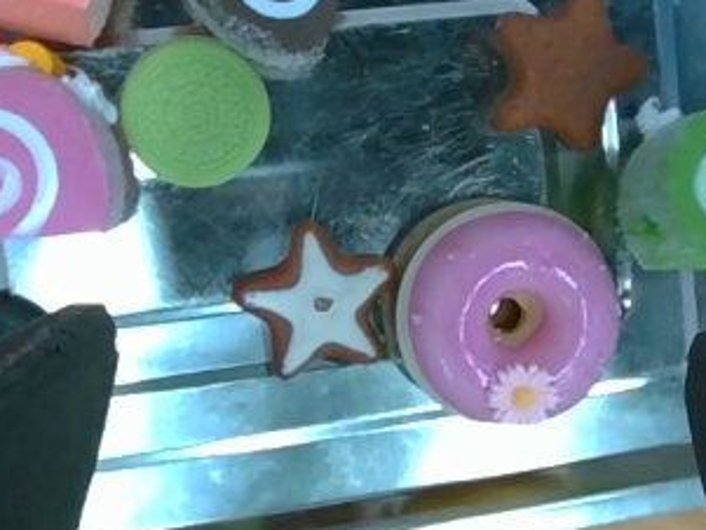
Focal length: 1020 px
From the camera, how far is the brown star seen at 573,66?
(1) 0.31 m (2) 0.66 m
(1) 0.31 m
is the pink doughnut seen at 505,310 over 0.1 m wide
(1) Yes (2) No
(2) No
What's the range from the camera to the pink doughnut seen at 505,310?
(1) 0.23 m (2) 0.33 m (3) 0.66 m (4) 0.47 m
(2) 0.33 m
